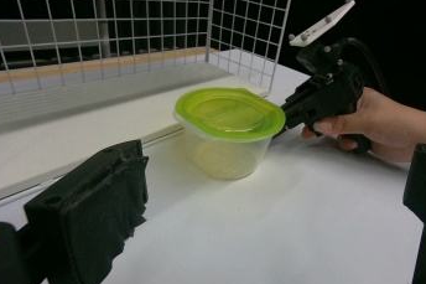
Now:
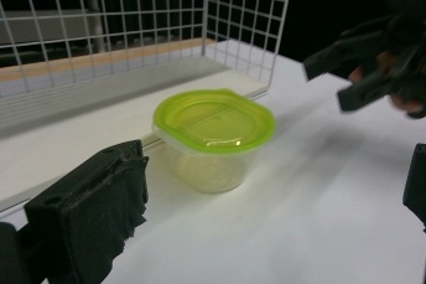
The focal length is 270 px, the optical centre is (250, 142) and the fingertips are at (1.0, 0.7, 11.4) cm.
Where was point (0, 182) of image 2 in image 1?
[13, 168]
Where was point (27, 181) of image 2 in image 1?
[40, 168]
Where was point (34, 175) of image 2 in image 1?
[45, 162]
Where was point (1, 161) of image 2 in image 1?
[15, 150]
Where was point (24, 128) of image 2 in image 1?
[36, 121]
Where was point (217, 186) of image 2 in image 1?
[229, 174]
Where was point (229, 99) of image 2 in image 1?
[243, 97]
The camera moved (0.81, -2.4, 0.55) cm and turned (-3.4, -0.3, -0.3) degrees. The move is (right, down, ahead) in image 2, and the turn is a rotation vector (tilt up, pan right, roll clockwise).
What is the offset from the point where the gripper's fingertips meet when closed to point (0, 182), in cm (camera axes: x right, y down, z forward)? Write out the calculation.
Same point in image 1: (13, 168)
Lens distortion: small
Corrected for the turn = (13, 168) rotated by (3.4, 0.3, 0.3) degrees = (16, 151)
Shift in y = 151 - 182 = -31 px
Pixels from centre = 151 - 142 = 9 px
Depth = (focal length × move down - pixels from centre × move ahead) / shift = (270 × (-2.4) - 9 × 0.55) / (-31) = (-648 - 4.95) / (-31) = -652.95 / (-31) = 21.1 cm
Right of the camera ≈ -19.7 cm
Down from the camera ≈ 3.2 cm
Offset = (right, down, depth) - fingertips = (-19.7, 3.2, 21.1) - (1.0, 0.7, 11.4) = (-20.7, 2.5, 9.7) cm
Between the fingers? no
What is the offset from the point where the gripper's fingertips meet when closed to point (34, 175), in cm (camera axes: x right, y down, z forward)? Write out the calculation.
Same point in image 1: (45, 162)
Lens distortion: small
Corrected for the turn = (45, 162) rotated by (3.4, 0.3, 0.3) degrees = (48, 145)
Shift in y = 145 - 175 = -30 px
Pixels from centre = 145 - 142 = 3 px
Depth = (focal length × move down - pixels from centre × move ahead) / shift = (270 × (-2.4) - 3 × 0.55) / (-30) = (-648 - 1.65) / (-30) = -649.65 / (-30) = 21.7 cm
Right of the camera ≈ -17.6 cm
Down from the camera ≈ 2.7 cm
Offset = (right, down, depth) - fingertips = (-17.6, 2.7, 21.7) - (1.0, 0.7, 11.4) = (-18.6, 2.0, 10.3) cm
Between the fingers? no
